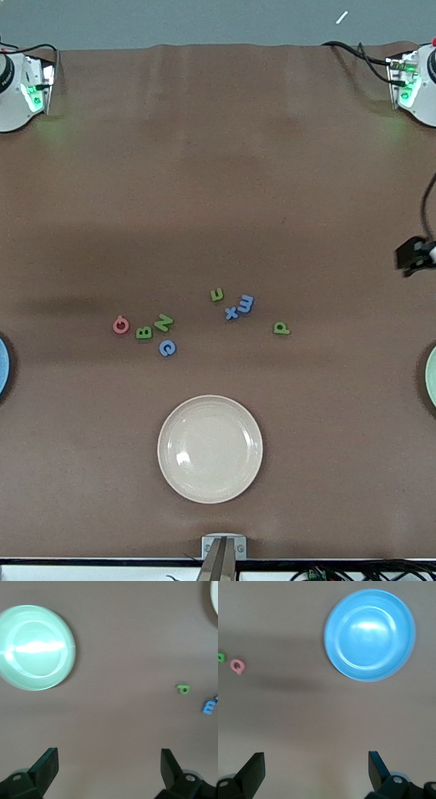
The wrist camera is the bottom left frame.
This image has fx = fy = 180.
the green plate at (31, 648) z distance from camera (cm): 45.5
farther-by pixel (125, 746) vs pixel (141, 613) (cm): 7.7
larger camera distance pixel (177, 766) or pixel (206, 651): pixel (206, 651)
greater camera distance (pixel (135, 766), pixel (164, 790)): pixel (135, 766)
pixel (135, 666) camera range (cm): 45.5
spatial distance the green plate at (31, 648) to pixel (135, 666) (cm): 26.8
